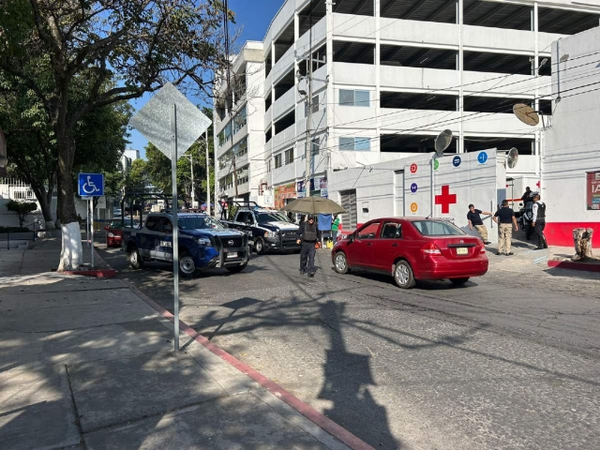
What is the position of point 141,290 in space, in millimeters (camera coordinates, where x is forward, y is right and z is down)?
(10617, -3653, 1498)

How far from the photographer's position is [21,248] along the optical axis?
2038 centimetres

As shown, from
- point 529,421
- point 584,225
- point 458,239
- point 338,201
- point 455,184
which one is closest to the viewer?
point 529,421

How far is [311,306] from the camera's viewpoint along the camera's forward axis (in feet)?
27.7

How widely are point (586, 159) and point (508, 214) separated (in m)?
3.52

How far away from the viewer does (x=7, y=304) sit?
26.9 ft

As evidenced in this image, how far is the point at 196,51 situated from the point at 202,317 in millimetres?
8297

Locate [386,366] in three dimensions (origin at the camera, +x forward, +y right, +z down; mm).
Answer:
(5148, 967, 1573)

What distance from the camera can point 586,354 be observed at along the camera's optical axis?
539 centimetres

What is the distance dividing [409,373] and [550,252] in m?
12.4

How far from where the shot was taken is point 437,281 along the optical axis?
37.4ft

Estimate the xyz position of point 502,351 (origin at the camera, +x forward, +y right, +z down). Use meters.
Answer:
(5.59, 2.45, 1.53)

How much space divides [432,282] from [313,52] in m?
24.6

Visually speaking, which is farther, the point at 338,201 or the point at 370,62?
the point at 370,62

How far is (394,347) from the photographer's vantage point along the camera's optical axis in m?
5.85

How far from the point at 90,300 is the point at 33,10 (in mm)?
6220

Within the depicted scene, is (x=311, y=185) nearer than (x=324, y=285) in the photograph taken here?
No

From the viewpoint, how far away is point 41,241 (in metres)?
26.8

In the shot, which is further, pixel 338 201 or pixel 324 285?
pixel 338 201

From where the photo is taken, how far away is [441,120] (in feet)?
105

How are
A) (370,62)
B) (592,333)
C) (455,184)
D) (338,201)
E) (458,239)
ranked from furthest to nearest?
(370,62) > (338,201) > (455,184) > (458,239) > (592,333)

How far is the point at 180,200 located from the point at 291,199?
68.5 ft

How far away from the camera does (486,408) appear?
4.02 m
